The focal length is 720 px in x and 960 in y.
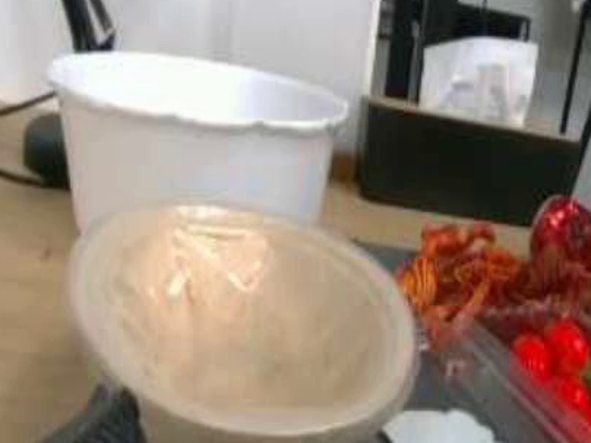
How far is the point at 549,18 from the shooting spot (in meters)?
2.70

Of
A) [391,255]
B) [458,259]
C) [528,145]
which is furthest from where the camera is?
[528,145]

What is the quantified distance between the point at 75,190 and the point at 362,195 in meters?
0.31

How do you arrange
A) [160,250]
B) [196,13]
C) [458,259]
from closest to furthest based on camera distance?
[160,250]
[458,259]
[196,13]

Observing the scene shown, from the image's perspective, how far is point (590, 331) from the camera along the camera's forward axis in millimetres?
436

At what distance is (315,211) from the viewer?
0.55m

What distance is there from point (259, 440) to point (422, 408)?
17.7 cm

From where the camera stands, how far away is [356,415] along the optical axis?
0.23 metres

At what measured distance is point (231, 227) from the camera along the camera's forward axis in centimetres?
40.7

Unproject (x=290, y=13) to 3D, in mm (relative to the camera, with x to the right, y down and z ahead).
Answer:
(-1, -161, 769)

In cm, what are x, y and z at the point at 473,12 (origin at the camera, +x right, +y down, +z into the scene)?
(64.7, -55.8, 256.4)

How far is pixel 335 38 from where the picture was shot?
2.540ft

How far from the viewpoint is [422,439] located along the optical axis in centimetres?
35.2

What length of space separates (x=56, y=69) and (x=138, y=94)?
0.10 metres

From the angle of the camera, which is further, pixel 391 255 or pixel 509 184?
pixel 509 184

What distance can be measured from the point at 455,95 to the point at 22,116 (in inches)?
18.34

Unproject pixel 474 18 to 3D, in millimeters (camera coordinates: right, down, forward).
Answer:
(653, -543, 2565)

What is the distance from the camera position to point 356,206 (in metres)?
0.72

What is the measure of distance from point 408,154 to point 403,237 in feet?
0.31

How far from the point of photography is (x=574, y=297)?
0.49 metres

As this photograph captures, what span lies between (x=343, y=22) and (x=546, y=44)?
2.19 metres

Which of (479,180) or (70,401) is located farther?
(479,180)

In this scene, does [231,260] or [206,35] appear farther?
[206,35]
